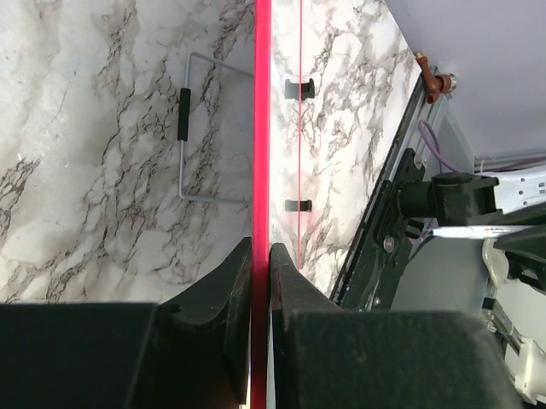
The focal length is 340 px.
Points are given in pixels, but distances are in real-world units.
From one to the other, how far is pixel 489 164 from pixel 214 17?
0.752 meters

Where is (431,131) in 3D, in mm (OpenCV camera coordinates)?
(315, -156, 671)

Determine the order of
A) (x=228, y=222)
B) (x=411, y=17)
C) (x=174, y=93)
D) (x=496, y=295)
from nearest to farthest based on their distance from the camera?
1. (x=174, y=93)
2. (x=228, y=222)
3. (x=411, y=17)
4. (x=496, y=295)

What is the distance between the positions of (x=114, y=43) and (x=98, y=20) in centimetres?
2.2

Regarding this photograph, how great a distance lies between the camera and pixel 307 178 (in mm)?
453

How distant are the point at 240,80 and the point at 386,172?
31.3 cm

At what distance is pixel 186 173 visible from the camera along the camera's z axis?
342mm

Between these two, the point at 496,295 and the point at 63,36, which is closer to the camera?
the point at 63,36

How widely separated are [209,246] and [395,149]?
1.310ft

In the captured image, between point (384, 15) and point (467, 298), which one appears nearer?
point (384, 15)

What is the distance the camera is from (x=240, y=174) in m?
0.384

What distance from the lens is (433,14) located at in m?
0.602

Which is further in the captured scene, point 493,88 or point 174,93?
point 493,88

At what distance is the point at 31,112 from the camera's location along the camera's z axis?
260 mm

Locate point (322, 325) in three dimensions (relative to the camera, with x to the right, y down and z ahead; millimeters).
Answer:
(5, 14, 38)

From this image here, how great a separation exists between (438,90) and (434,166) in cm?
15.0

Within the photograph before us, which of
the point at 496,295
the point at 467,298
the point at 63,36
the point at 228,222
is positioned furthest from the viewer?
the point at 496,295

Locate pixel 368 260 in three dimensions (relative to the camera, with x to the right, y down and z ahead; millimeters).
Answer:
(152, 84, 541)

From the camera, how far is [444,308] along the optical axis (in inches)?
27.68

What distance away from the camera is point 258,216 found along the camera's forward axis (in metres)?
0.119

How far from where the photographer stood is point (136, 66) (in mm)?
311

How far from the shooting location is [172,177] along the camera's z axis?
333 millimetres

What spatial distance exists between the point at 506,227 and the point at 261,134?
0.218 meters
